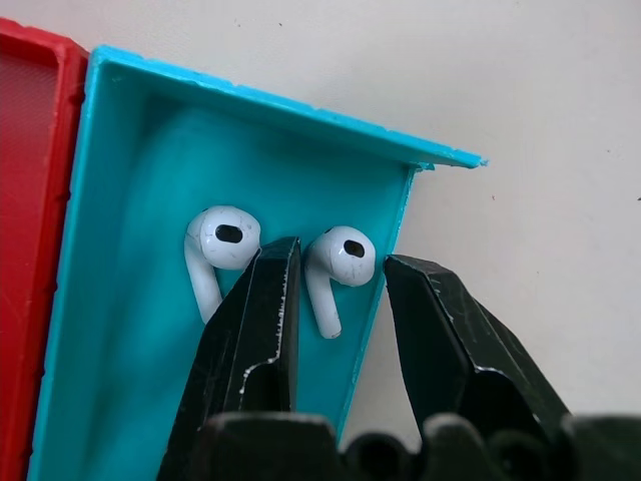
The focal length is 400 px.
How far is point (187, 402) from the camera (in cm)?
5.7
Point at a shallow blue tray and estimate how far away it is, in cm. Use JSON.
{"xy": [176, 142], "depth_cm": 9.4}
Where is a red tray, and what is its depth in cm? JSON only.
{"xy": [32, 130], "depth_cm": 8.5}
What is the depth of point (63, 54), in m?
0.062
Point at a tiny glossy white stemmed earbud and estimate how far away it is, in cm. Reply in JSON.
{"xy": [342, 255], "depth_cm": 9.7}
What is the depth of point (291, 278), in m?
0.077
